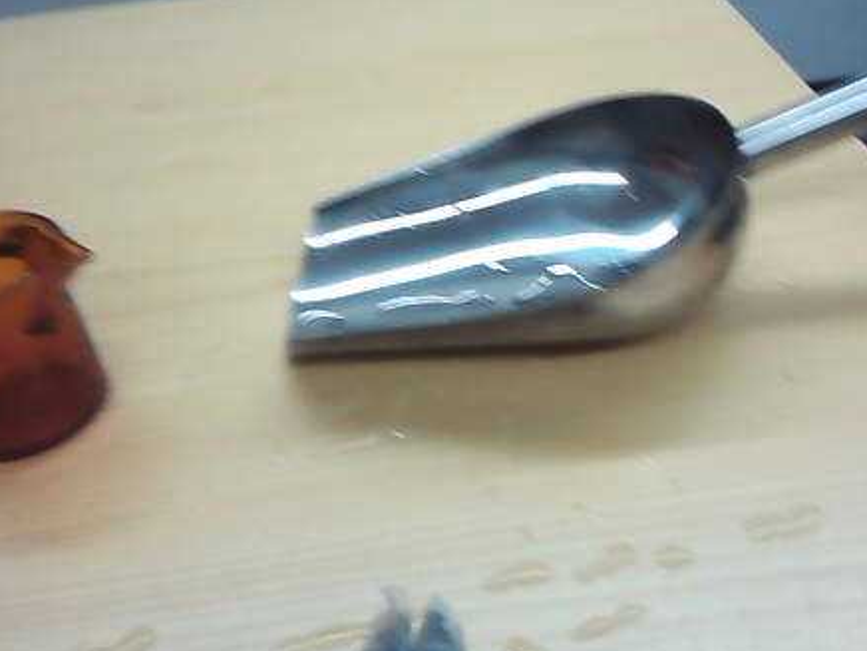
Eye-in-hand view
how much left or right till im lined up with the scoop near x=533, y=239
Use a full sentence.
Lining my fingers up with the scoop near x=533, y=239 takes a sideways move of 0.016 m to the right.

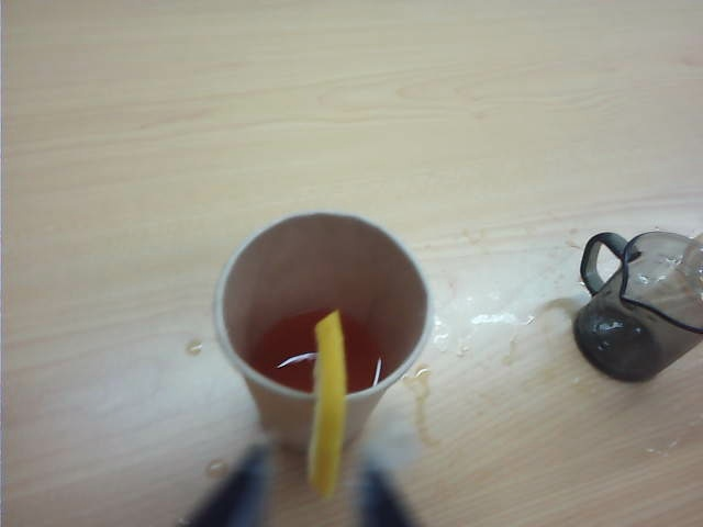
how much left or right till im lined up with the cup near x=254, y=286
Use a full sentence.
Lining my fingers up with the cup near x=254, y=286 takes a sideways move of 0.032 m to the left.

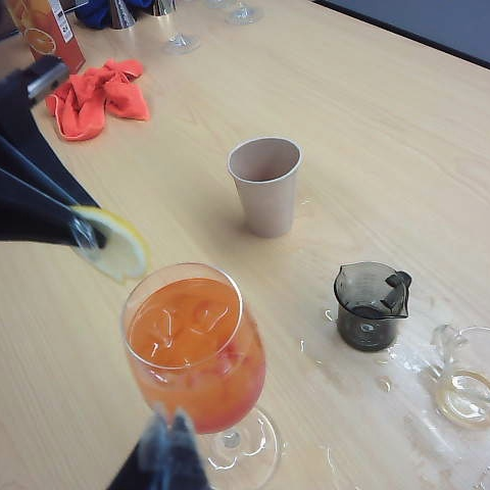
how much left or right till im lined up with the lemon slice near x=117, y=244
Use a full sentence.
Lining my fingers up with the lemon slice near x=117, y=244 takes a sideways move of 0.039 m to the left.

